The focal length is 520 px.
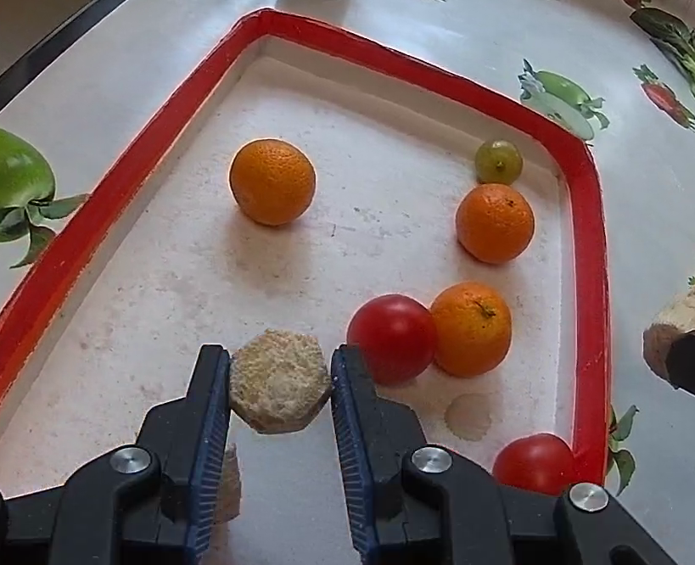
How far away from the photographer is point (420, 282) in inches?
8.75

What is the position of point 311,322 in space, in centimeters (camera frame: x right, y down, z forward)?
(-1.4, 1.5, 19.8)

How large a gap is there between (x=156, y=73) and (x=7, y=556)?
0.800 feet

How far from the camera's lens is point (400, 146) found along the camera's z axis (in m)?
0.27

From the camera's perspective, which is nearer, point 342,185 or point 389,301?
point 389,301

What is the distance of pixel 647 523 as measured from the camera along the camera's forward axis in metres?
0.19

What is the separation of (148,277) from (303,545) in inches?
4.46

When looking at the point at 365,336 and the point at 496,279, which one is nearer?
the point at 365,336

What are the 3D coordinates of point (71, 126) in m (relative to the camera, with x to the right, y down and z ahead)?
(-0.124, -0.069, 0.206)

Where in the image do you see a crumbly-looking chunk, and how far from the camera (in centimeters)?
(280,383), 11.4 centimeters

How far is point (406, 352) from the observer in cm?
17.6

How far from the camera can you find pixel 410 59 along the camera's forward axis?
10.36 inches

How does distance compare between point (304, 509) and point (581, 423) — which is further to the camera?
point (581, 423)

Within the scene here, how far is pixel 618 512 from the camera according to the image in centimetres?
7.0

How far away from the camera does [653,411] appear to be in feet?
0.74

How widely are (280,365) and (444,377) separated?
102mm

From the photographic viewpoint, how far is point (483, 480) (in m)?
0.08

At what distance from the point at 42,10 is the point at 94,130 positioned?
167.9 centimetres
